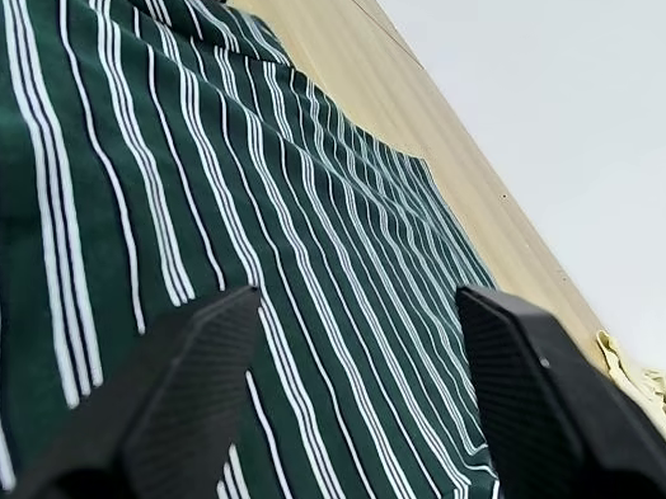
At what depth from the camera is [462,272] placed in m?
0.388

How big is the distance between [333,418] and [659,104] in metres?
0.739

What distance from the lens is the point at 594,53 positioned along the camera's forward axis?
0.664 metres

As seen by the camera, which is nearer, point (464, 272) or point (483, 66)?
point (464, 272)

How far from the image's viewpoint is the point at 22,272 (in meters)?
0.102

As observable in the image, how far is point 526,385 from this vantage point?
0.064m

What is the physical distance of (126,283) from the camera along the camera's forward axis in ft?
0.403

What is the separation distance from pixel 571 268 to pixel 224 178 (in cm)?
69.5

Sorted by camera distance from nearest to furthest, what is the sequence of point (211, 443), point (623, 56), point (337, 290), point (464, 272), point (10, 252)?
point (211, 443) → point (10, 252) → point (337, 290) → point (464, 272) → point (623, 56)

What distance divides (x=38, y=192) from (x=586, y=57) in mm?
815

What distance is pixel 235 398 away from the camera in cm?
8.7

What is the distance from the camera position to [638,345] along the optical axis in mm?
630

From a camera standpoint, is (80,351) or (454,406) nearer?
(80,351)

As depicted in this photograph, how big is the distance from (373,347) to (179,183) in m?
0.133

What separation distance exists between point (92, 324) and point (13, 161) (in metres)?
0.053

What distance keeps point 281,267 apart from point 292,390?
6.3 centimetres

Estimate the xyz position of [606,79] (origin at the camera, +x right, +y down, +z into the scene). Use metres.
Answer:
(0.447, -0.278, 0.655)

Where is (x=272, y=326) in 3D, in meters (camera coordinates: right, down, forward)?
(-0.027, 0.034, 0.167)

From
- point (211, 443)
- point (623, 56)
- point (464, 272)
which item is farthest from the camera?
point (623, 56)

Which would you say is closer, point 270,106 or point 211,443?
point 211,443

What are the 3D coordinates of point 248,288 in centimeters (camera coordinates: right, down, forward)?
(-2.1, 1.0, 9.4)

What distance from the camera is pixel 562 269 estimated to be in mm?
690

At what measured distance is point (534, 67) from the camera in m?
0.719
